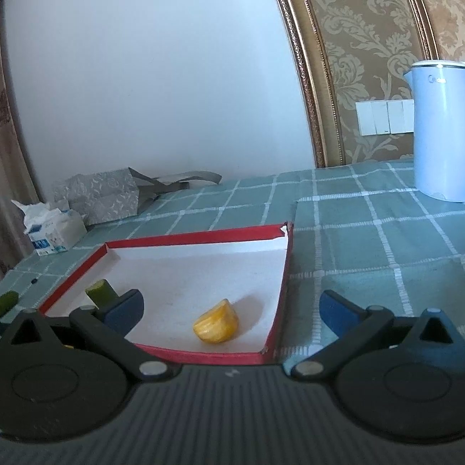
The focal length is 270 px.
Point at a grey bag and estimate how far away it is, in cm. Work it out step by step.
Position in the image: (109, 196)
Edges: (135, 170), (141, 212)
Apparent size = √((141 - 135)² + (212 - 170)²) = 42 px
Real size ≈ 9.9 cm
Distance from the camera = focal length · real size / apparent size = 270 · 9.9 / 42 = 63.6 cm
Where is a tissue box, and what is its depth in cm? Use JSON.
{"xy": [57, 234], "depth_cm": 52.3}
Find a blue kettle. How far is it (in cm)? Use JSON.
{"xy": [453, 157], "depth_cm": 30.7}
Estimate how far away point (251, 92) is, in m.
0.705
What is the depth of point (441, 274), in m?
0.219
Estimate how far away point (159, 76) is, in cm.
73.6
